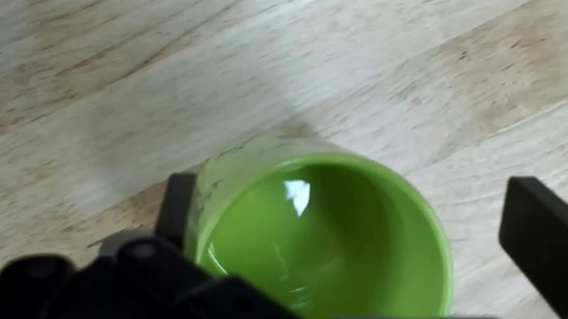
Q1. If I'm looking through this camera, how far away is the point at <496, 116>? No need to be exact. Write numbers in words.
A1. twenty-nine centimetres

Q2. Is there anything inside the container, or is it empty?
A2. It looks empty.

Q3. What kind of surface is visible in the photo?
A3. It is a light surface with a wood-grain pattern.

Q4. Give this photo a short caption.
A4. Green cup seen from above

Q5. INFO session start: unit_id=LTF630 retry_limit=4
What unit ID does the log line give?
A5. The unit ID in the log line is LTF630.

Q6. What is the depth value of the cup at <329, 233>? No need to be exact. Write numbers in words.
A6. twenty-seven centimetres

